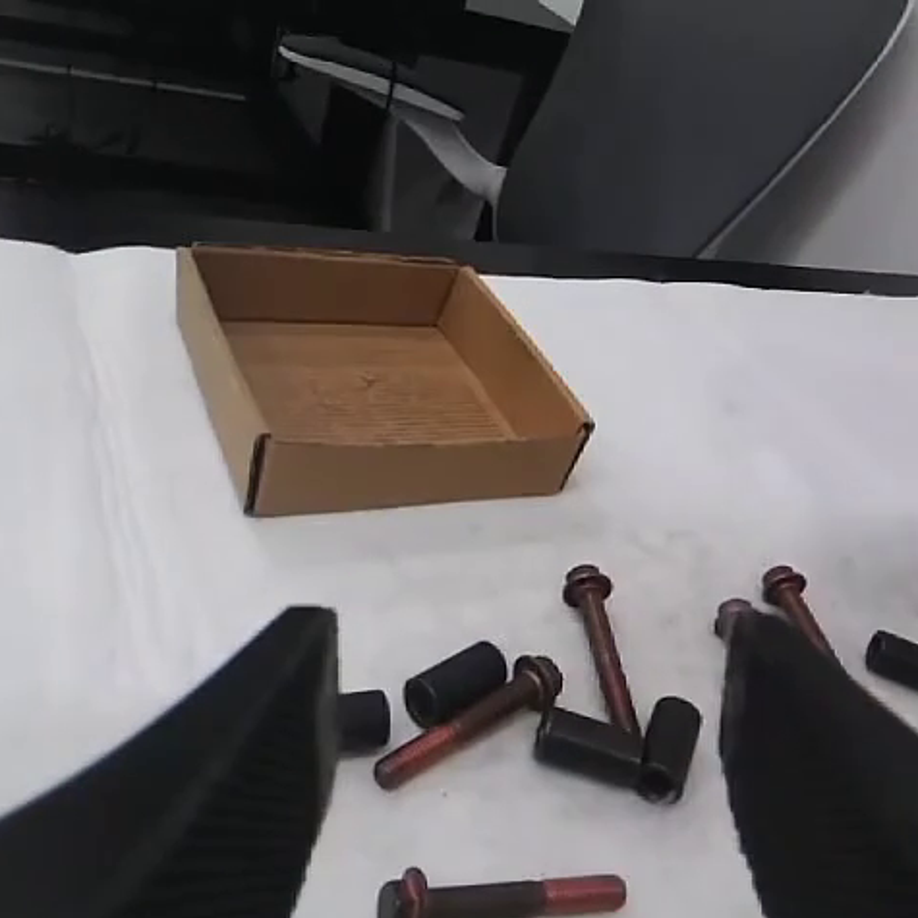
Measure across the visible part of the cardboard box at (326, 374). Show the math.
Real size ≈ 16.1 cm
Endpoints: (200, 383), (545, 361)
Apparent size = √((545 − 200)² + (383 − 361)²) = 346 px
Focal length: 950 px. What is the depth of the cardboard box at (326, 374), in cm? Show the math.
Distance = focal length × real size ÷ apparent size = 950 × 16.1 ÷ 346 = 44.2 cm
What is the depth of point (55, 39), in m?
2.646
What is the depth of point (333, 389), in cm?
46.3
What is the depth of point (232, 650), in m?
0.101
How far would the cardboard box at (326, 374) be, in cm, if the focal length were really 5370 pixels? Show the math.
Distance = focal length × real size ÷ apparent size = 5370 × 16.1 ÷ 346 = 249.9 cm
